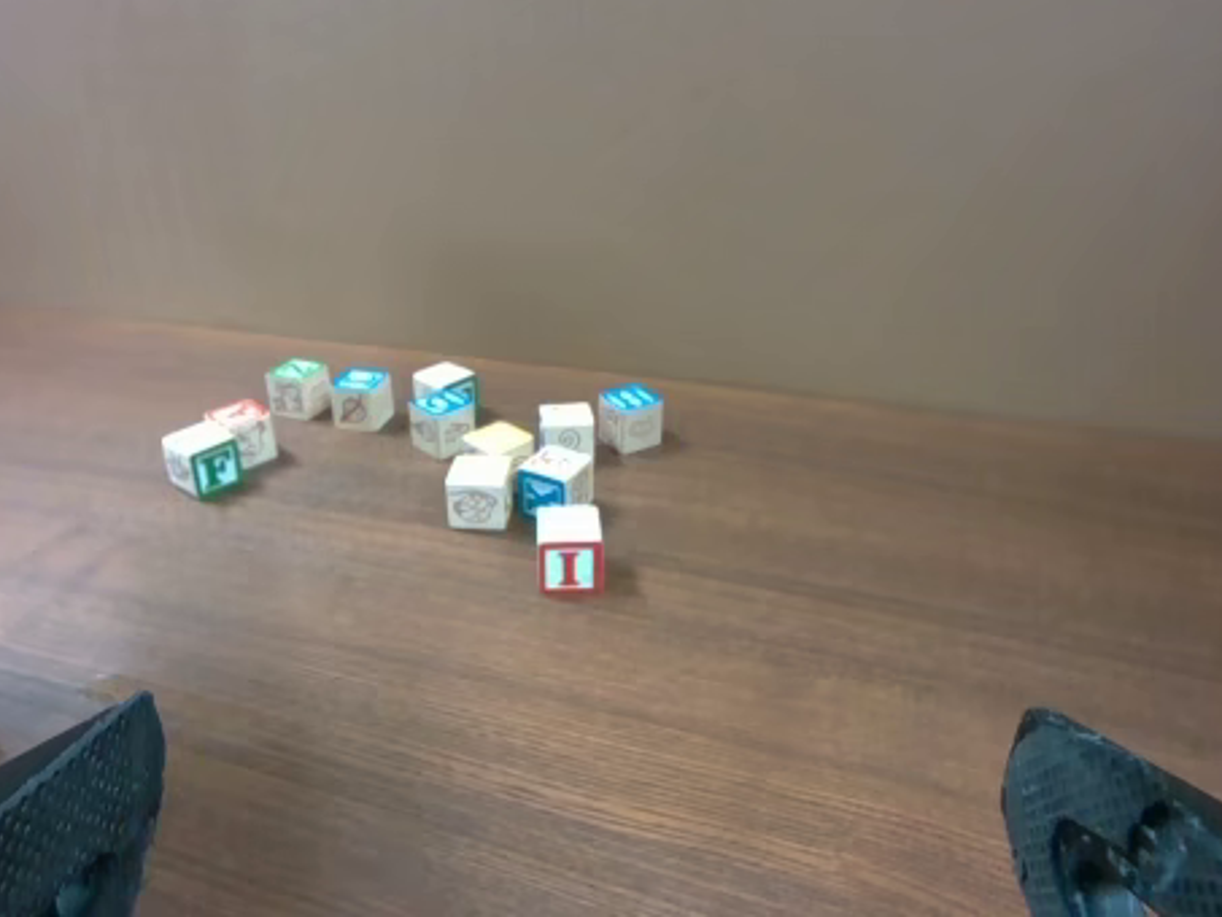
Is the green-edged neighbour cube @ (200, 449) more than 0.02 m in width?
A) Yes B) No
-> A)
What's the z-distance of the green-edged neighbour cube @ (200, 449) from the camera?
A) 0.488 m B) 0.927 m
-> A)
